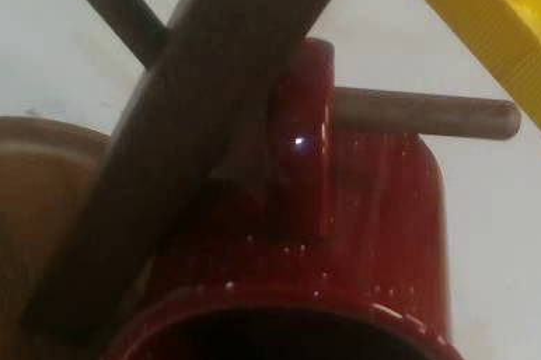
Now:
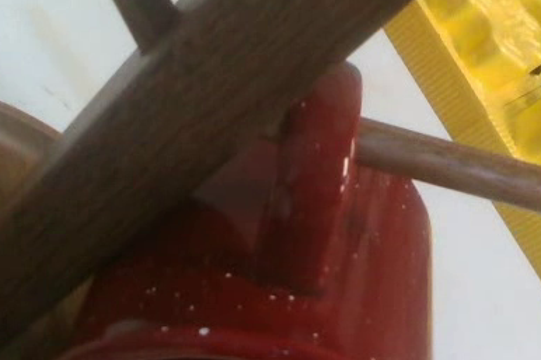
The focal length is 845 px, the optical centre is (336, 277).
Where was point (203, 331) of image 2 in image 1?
[229, 285]
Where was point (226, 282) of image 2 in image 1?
[248, 243]
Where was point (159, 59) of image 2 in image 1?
[157, 74]
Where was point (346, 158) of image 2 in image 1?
[323, 125]
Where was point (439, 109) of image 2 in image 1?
[490, 45]
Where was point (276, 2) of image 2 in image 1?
[233, 12]
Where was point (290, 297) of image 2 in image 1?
[302, 247]
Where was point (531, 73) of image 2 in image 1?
out of view
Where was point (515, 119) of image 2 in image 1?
out of view
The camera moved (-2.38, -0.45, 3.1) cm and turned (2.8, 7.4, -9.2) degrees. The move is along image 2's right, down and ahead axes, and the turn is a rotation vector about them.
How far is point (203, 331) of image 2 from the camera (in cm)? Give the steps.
Same point in image 1: (229, 285)
Lens distortion: small
Without the rotation = (229, 285) rotated by (-2.8, -7.4, 9.2) degrees = (113, 300)
Shift in x = 113 - 203 = -90 px
Pixels from centre = 113 - 336 = -223 px
Depth = (focal length * move right - pixels from centre * move ahead) / shift = (845 * (-2.38) - (-223) * 3.1) / (-90) = (-2011.1 - (-691.3)) / (-90) = -1319.8 / (-90) = 14.7 cm
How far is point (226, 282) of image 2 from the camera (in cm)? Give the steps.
Same point in image 1: (248, 243)
Lens distortion: small
Without the rotation = (248, 243) rotated by (-2.8, -7.4, 9.2) degrees = (140, 261)
Shift in x = 140 - 226 = -86 px
Pixels from centre = 140 - 336 = -196 px
Depth = (focal length * move right - pixels from centre * move ahead) / shift = (845 * (-2.38) - (-196) * 3.1) / (-86) = (-2011.1 - (-607.6)) / (-86) = -1403.5 / (-86) = 16.3 cm
